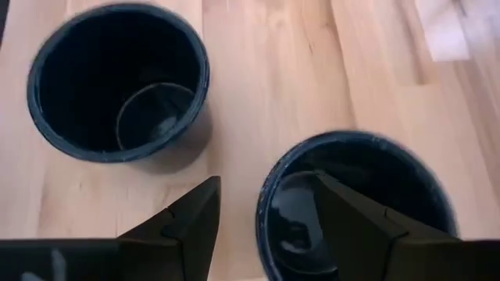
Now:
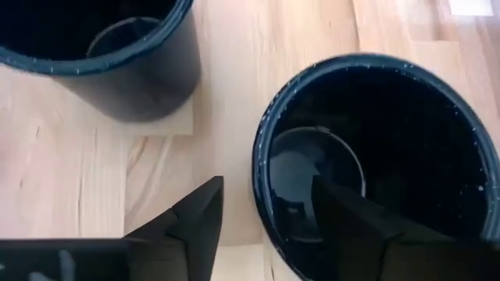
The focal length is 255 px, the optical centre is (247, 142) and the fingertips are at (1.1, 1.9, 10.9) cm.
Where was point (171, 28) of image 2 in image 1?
[193, 116]
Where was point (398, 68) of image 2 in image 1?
[369, 140]
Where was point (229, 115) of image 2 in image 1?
[237, 164]
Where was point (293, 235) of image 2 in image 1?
[297, 269]
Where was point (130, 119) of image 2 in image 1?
[154, 173]
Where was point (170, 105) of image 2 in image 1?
[188, 159]
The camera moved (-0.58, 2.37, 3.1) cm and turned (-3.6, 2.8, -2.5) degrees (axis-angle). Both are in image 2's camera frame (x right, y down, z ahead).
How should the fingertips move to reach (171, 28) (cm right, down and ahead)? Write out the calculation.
In image 1: (193, 116)
Lens distortion: small
Corrected for the turn = (193, 116) rotated by (3.6, -2.8, 2.5) degrees = (181, 97)
Parallax in y = 97 - 28 = 69 px
Pixels from centre = 97 - 142 = -45 px
Depth = (focal length · move down - pixels from centre · move ahead) / parallax = (255 · 2.37 - (-45) · 3.1) / 69 = (604.35 - (-139.5)) / 69 = 743.85 / 69 = 10.8 cm
Right of the camera = (x - centre x) · depth / focal length = (171 - 247) · 10.8 / 255 = -3.2 cm
Down from the camera = (y - centre y) · depth / focal length = (28 - 142) · 10.8 / 255 = -4.8 cm
From the fingertips = (right, down, depth) - fingertips = (-3.2, -4.8, 10.8) - (1.1, 1.9, 10.9) = (-4.3, -6.7, -0.1) cm
Is that point where the fingertips would close? no
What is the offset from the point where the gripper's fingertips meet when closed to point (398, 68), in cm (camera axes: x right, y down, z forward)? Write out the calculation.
In image 1: (369, 140)
Lens distortion: small
Corrected for the turn = (369, 140) rotated by (3.6, -2.8, 2.5) degrees = (355, 129)
Parallax in y = 129 - 68 = 61 px
Pixels from centre = 129 - 142 = -13 px
Depth = (focal length · move down - pixels from centre · move ahead) / parallax = (255 · 2.37 - (-13) · 3.1) / 61 = (604.35 - (-40.3)) / 61 = 644.65 / 61 = 10.6 cm
Right of the camera = (x - centre x) · depth / focal length = (398 - 247) · 10.6 / 255 = 6.3 cm
Down from the camera = (y - centre y) · depth / focal length = (68 - 142) · 10.6 / 255 = -3.1 cm
From the fingertips = (right, down, depth) - fingertips = (6.3, -3.1, 10.6) - (1.1, 1.9, 10.9) = (5.2, -5.0, -0.3) cm
Is that point where the fingertips would close? no
